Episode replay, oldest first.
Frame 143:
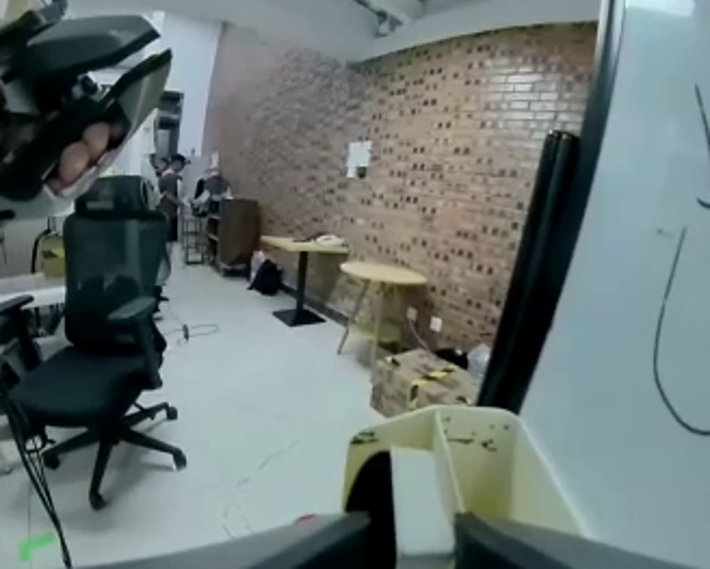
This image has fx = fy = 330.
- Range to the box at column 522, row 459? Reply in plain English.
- Looking through the camera, the box at column 522, row 459 is about 126 mm away.
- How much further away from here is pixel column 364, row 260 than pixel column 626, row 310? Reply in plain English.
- The camera's distance to pixel column 364, row 260 is greater than its distance to pixel column 626, row 310 by 2792 mm.
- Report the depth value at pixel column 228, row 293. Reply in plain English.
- Seen from the camera, pixel column 228, row 293 lies at a depth of 3854 mm.
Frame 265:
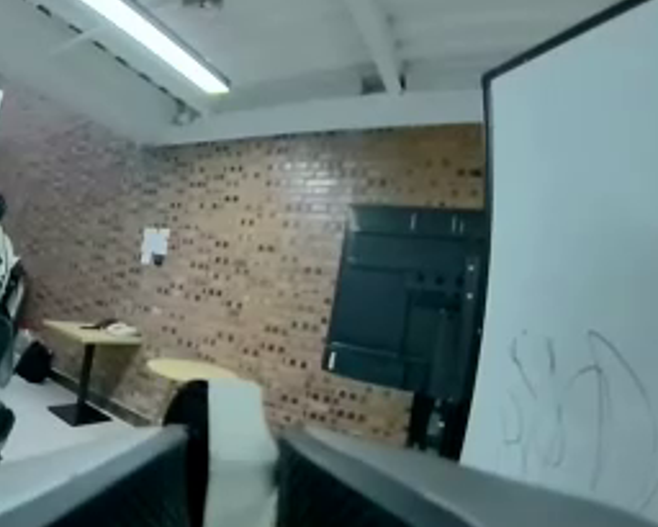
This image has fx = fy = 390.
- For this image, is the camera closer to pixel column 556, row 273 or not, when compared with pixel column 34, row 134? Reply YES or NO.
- YES
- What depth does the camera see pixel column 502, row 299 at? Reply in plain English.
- Pixel column 502, row 299 sits 581 mm from the camera.
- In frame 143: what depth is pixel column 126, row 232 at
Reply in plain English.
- As far as I can tell, pixel column 126, row 232 is 1206 mm from the camera.
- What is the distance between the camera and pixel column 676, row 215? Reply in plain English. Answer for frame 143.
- The distance from the camera to pixel column 676, row 215 is 77 mm.
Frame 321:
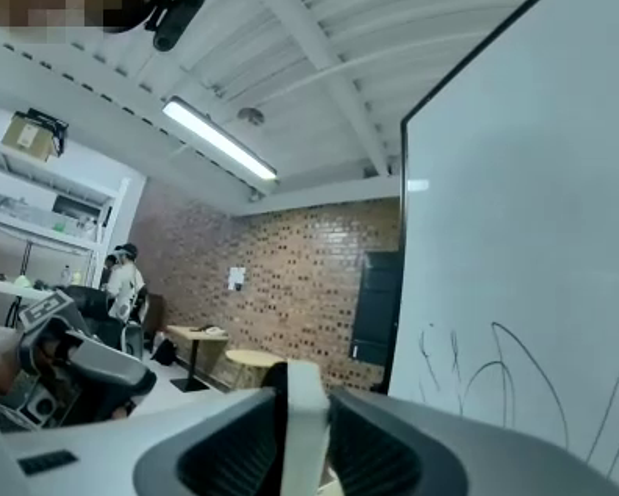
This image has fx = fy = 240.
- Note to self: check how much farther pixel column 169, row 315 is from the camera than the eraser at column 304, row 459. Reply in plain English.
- The camera's distance to pixel column 169, row 315 is greater than its distance to the eraser at column 304, row 459 by 3634 mm.
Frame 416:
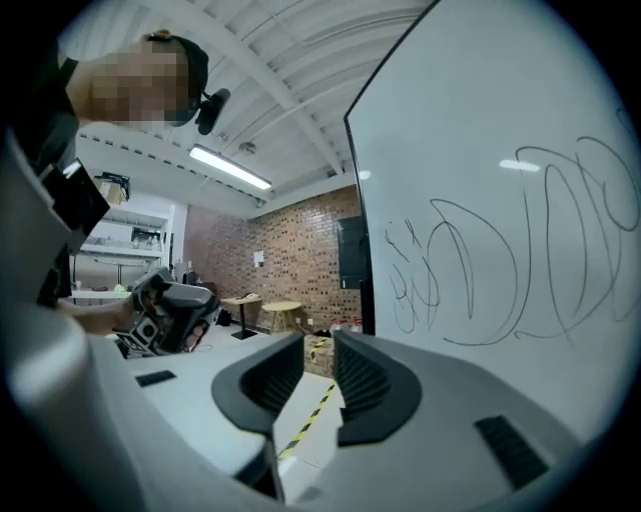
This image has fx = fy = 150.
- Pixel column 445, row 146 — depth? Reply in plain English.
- The estimated depth of pixel column 445, row 146 from the camera is 161 mm.
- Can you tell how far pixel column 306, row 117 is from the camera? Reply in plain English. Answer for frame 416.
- The depth of pixel column 306, row 117 is 1296 mm.
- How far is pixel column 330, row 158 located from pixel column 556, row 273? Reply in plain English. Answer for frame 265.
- Measured point to point, pixel column 330, row 158 and pixel column 556, row 273 are 2212 mm apart.
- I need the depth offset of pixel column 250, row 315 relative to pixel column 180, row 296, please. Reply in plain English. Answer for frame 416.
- The distance from the camera to pixel column 250, row 315 exceeds that to pixel column 180, row 296 by 2824 mm.
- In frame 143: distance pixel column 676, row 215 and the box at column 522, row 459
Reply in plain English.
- Pixel column 676, row 215 and the box at column 522, row 459 sit about 123 mm from each other.
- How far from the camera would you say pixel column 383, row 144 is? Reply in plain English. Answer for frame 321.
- Pixel column 383, row 144 has a depth from the camera of 2205 mm.
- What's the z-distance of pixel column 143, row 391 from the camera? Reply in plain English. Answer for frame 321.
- The z-distance from the camera to pixel column 143, row 391 is 167 mm.
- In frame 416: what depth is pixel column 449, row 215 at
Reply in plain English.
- As far as I can tell, pixel column 449, row 215 is 177 mm from the camera.
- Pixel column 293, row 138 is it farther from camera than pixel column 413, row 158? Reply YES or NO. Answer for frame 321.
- YES
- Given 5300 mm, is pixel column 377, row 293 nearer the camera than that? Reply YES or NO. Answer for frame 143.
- YES
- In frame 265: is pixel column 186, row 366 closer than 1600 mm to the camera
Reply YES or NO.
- NO
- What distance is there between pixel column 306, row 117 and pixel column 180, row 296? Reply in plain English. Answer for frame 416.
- As the crow flies, pixel column 306, row 117 to pixel column 180, row 296 is 1909 mm.
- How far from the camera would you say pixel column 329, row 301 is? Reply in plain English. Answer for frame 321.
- The image puts pixel column 329, row 301 at a depth of 2277 mm.
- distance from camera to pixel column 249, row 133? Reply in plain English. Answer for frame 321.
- From the lens, pixel column 249, row 133 is about 2326 mm away.
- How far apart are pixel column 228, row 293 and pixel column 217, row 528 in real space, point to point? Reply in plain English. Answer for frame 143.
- The distance separating pixel column 228, row 293 and pixel column 217, row 528 is roughly 3133 mm.
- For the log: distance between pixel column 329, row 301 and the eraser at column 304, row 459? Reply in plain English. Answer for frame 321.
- Taking depth into account, pixel column 329, row 301 and the eraser at column 304, row 459 are 2235 mm apart.
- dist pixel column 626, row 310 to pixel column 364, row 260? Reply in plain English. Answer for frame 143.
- Straight-line distance, pixel column 626, row 310 to pixel column 364, row 260: 2800 mm.
